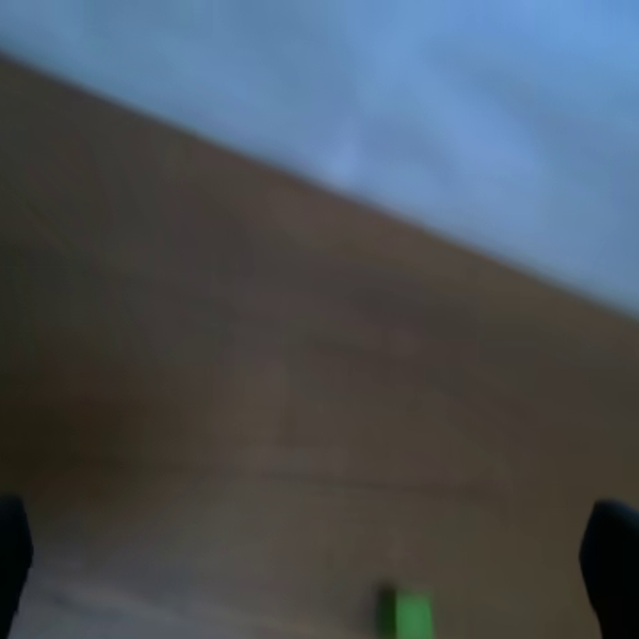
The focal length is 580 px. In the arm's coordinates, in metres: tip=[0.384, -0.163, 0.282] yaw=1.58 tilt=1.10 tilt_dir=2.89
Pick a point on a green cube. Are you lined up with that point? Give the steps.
Green cube: pixel (405, 611)
Spot straight below the gripper: (84, 624)
Error right in the image ≈ 0.197 m
Error up in the image ≈ 0.022 m
Image right, in the arm's axes = (cos(yaw), sin(yaw)) = (cos(1.58), sin(1.58)) = (-0.009, 1.000)
Image up, in the arm's axes = (-sin(yaw), cos(yaw)) = (-1.000, -0.009)
Move = error right × image right + error up × image up = 0.197 × (-0.009, 1.000) + 0.022 × (-1.000, -0.009) = (-0.024, 0.197) m
Goal = tip + move = (0.384, -0.163) + (-0.024, 0.197) = (0.360, 0.034) m
Distance to move = √((-0.024)² + 0.197²) = 0.198 m
Lined up (within 0.02 m)? 0.198 ≥ 0.02, so no
